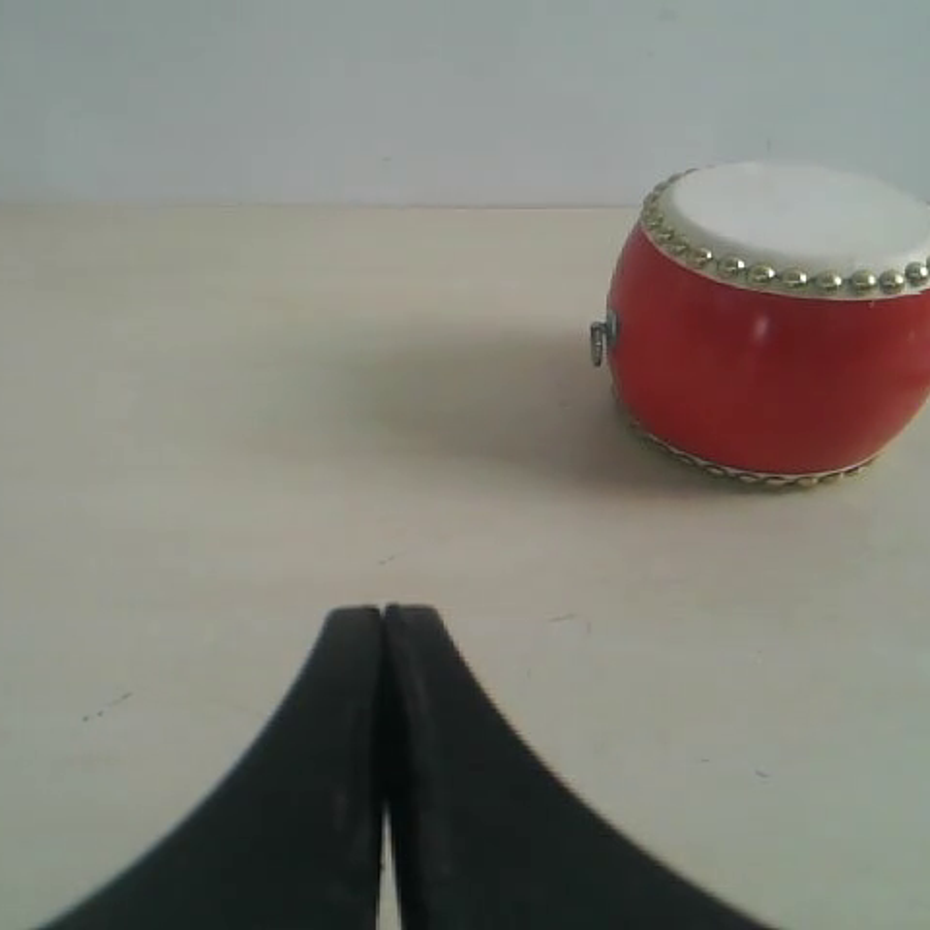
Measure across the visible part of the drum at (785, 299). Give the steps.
Real span ≈ 14.3 cm
Edge pixels: (719, 473), (835, 170)
Span in the image = √((835 - 719)² + (473 - 170)²) = 324 px
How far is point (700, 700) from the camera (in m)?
0.323
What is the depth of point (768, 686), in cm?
32.7
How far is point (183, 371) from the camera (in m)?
0.498
